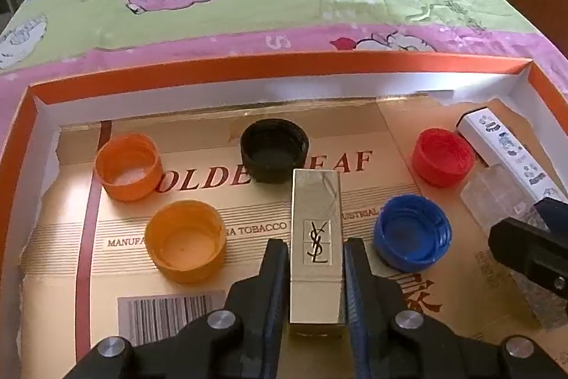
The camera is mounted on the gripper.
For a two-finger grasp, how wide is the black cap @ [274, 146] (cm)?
3.0
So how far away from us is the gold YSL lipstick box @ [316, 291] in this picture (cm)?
10.7
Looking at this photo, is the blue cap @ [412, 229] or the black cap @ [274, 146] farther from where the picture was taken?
black cap
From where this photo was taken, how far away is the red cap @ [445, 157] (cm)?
17.0
